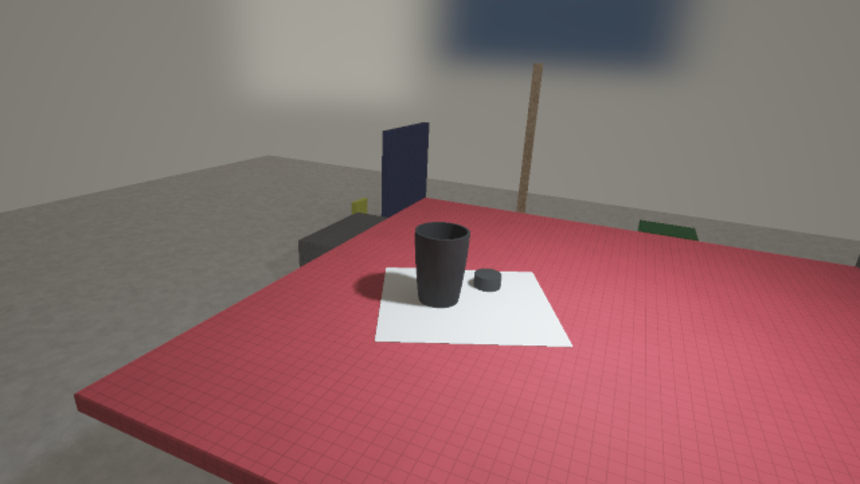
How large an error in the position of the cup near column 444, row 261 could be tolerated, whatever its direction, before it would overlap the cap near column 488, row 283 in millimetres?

45

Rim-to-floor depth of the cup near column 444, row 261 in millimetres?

125

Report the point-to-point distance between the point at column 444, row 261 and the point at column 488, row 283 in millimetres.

139

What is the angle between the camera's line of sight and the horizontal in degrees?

21

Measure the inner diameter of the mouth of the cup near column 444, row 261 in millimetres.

85

